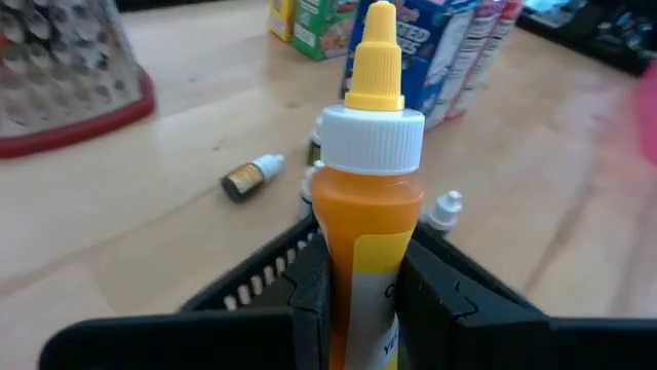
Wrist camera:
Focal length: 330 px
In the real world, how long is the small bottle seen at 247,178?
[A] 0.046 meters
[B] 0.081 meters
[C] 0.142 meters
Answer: A
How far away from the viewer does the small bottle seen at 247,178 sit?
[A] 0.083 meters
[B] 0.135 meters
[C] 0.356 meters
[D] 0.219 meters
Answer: D
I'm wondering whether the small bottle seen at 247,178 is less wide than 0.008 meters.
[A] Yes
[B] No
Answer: B
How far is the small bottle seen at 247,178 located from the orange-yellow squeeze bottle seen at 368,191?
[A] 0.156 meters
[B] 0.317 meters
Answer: A
